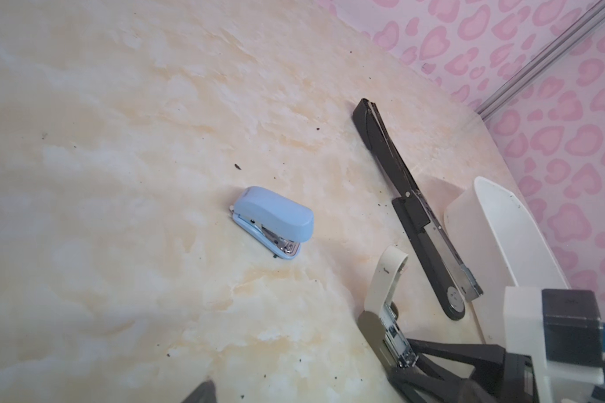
Operator: Is the small blue stapler at <274, 218> nearer the camera than the long black stapler at <456, 286>, or is it the reverse?
Robot: Should be the small blue stapler.
Operator: The small blue stapler at <274, 218> — real length (centimeters)?
Robot: Approximately 5.7 cm.
Operator: width of the small blue stapler at <274, 218> (centimeters)?
Robot: The small blue stapler at <274, 218>: about 3.9 cm.
Operator: Distance of the small blue stapler at <274, 218> relative to the long black stapler at <456, 286> (centimeters)?
Robot: roughly 22.7 cm
